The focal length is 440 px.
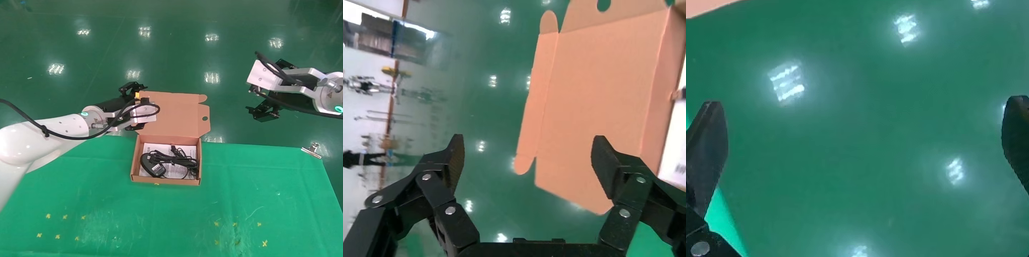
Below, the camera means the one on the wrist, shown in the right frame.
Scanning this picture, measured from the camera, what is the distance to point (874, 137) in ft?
2.22

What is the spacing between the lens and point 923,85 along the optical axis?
2.503 feet

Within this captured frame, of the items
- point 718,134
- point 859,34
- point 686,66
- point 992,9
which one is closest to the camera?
point 718,134

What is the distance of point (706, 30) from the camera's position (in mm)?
491

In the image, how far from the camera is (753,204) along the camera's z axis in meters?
0.53

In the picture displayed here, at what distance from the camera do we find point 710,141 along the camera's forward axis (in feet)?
0.42

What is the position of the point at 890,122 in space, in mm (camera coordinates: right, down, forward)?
(51, -11, 704)

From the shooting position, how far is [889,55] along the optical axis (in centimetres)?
70.7

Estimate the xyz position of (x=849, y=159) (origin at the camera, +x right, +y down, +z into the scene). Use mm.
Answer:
(-12, 44, 641)

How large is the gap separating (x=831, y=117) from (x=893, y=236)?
0.22 metres

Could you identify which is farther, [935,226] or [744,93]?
[935,226]

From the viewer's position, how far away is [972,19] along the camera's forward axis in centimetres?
88.5

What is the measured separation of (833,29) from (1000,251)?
583 millimetres

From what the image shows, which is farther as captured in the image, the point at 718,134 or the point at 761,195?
the point at 761,195

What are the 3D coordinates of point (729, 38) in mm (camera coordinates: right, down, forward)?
(-153, -107, 512)

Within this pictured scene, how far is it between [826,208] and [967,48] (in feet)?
1.50

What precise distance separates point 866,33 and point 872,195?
0.809 feet

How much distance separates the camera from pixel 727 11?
0.51 meters

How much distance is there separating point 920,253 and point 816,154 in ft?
0.89

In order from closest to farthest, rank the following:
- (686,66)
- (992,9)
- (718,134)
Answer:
(718,134), (686,66), (992,9)

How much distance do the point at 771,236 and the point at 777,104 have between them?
162 millimetres

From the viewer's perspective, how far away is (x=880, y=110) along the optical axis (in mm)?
689

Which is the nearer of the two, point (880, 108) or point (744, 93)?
point (744, 93)
